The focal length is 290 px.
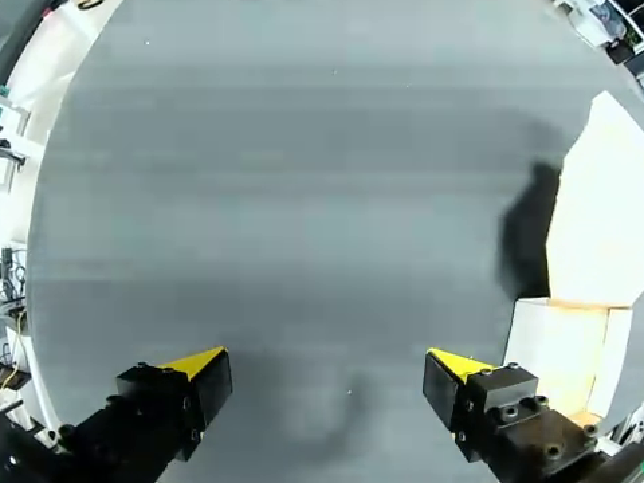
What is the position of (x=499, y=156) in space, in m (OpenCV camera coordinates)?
(0.156, -0.077, 0.208)

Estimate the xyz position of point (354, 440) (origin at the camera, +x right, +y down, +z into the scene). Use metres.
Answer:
(0.026, 0.161, 0.187)

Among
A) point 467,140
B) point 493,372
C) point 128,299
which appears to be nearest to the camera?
point 493,372

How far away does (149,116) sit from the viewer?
0.196 m

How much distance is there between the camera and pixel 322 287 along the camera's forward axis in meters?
0.194

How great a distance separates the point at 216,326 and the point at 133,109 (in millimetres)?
206

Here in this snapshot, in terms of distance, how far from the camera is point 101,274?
18.7 cm

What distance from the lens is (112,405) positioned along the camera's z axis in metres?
0.053

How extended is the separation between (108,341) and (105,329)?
1.1 centimetres

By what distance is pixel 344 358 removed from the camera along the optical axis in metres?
0.192

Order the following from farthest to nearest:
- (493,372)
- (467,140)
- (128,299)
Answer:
(467,140), (128,299), (493,372)

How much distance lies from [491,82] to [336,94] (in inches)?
6.43

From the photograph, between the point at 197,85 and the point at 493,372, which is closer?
the point at 493,372

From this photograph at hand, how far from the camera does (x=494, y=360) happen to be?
196mm

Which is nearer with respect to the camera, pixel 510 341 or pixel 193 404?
pixel 193 404

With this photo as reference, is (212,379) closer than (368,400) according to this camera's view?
Yes

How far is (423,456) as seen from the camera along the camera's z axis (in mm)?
188

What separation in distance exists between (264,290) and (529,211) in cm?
23.5

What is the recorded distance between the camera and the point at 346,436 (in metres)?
0.188

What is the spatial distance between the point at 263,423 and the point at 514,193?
28.5cm

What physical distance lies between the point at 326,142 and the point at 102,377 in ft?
0.938

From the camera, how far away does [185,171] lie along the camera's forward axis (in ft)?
0.640

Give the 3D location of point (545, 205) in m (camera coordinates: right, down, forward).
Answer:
(0.212, -0.036, 0.207)
